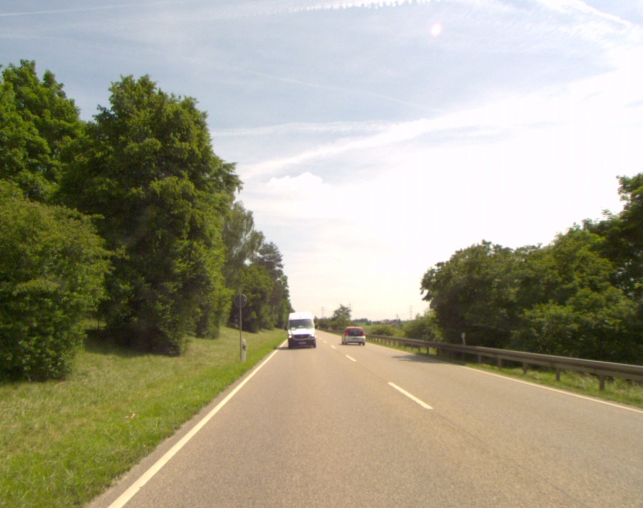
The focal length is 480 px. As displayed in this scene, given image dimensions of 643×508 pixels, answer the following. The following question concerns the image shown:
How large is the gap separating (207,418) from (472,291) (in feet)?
57.9

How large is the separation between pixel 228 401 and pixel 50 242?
6.34 meters

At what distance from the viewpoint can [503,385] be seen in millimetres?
13406

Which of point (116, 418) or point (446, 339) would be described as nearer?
point (116, 418)

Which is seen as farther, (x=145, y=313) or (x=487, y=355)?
(x=145, y=313)

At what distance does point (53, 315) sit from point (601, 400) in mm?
13754

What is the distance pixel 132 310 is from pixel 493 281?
16493 millimetres

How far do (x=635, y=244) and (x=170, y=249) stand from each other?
2390 centimetres

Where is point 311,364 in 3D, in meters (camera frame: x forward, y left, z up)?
(20.09, 0.45, -4.72)

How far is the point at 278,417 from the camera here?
842 centimetres

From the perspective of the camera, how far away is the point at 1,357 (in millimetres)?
11412

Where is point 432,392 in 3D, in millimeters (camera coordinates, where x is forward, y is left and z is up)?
(11258, -2629, -3332)

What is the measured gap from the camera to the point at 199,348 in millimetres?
30070

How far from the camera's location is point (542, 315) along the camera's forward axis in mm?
19575

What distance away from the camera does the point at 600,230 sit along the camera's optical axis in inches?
1067

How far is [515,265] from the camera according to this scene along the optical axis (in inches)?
865

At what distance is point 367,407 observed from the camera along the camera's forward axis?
30.7ft

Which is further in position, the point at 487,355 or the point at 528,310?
the point at 528,310

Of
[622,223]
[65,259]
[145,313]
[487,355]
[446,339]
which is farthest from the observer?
[446,339]

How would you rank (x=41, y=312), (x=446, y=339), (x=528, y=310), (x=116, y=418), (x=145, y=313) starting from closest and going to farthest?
(x=116, y=418) → (x=41, y=312) → (x=528, y=310) → (x=145, y=313) → (x=446, y=339)

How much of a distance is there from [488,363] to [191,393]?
45.6 feet

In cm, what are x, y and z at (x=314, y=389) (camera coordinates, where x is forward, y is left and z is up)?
(1215, 20, -353)

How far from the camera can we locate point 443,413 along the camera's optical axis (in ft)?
28.4
